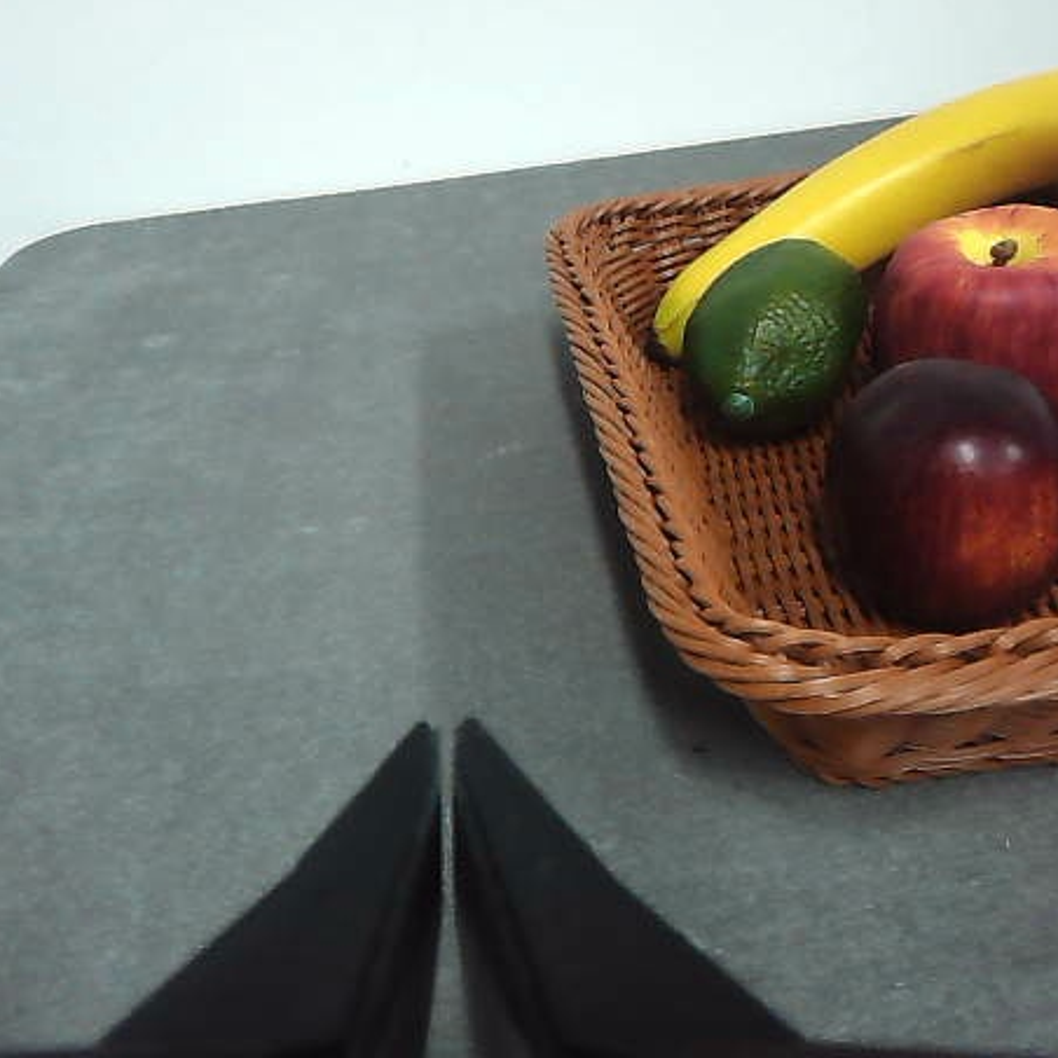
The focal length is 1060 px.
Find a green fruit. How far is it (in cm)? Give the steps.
Pixel: (775, 326)
Opposite edges: (709, 405), (850, 265)
Span in pixels = √((850 - 709)² + (405 - 265)²) = 199 px
True span ≈ 6.9 cm
Distance from the camera = focal length × true span / span in pixels = 1060 × 6.9 / 199 = 36.8 cm
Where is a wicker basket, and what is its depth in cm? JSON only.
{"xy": [869, 701], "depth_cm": 20.3}
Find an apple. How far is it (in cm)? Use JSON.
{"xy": [1010, 284], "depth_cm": 30.6}
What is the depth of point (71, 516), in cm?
40.2
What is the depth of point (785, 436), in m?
0.361
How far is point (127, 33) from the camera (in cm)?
65.0
